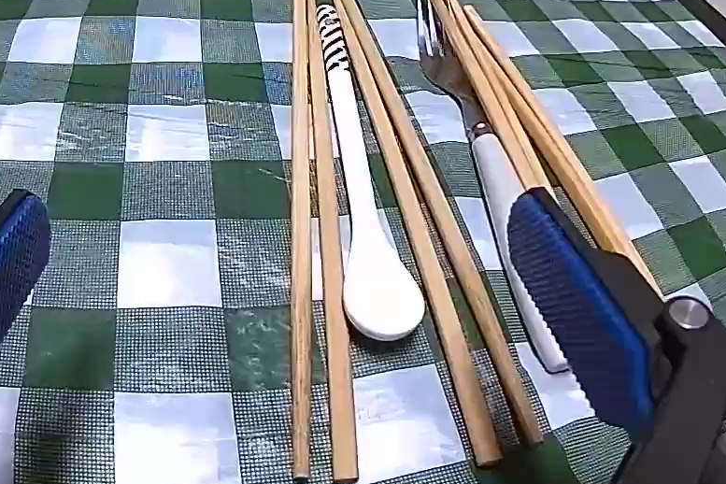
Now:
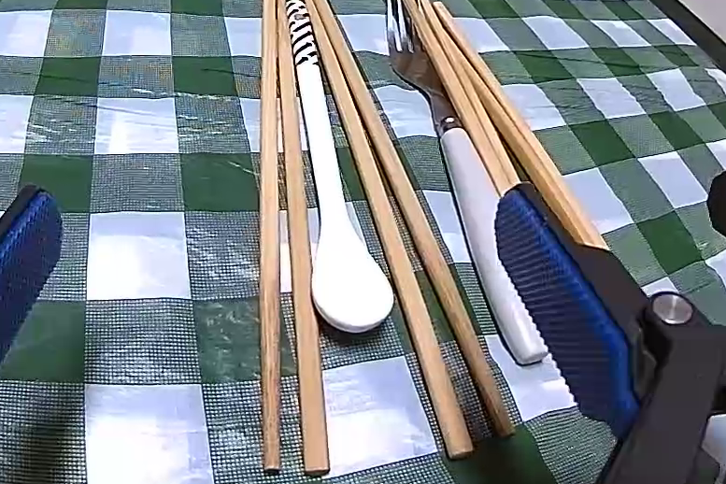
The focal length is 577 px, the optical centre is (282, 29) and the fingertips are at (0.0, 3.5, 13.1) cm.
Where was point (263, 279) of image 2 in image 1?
[295, 287]
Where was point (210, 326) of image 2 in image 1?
[241, 334]
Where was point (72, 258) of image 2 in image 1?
[100, 267]
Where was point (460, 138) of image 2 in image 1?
[491, 144]
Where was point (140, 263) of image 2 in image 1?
[172, 272]
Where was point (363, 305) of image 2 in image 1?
[394, 313]
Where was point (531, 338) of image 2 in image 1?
[555, 345]
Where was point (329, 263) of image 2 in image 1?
[360, 271]
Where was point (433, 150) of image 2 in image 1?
[464, 157]
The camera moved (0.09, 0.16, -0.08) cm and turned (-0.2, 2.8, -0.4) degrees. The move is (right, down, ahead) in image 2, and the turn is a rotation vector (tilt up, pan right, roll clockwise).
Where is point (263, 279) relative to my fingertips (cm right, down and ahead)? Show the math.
Same point in image 1: (295, 287)
Lens distortion: too large to triangulate
Depth ≈ 16.0 cm
Right of the camera ≈ -0.6 cm
Down from the camera ≈ 7.4 cm
Offset = (right, down, depth) - fingertips = (-0.6, 7.4, 16.0) - (0.0, 3.5, 13.1) = (-0.6, 3.9, 2.9) cm
Would the fingertips close on that exact spot? no
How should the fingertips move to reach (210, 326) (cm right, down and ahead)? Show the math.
Same point in image 1: (241, 334)
Lens distortion: too large to triangulate
Depth ≈ 14.8 cm
Right of the camera ≈ -2.1 cm
Down from the camera ≈ 8.5 cm
Offset = (right, down, depth) - fingertips = (-2.1, 8.5, 14.8) - (0.0, 3.5, 13.1) = (-2.1, 5.0, 1.7) cm
Would the fingertips close on that exact spot? no
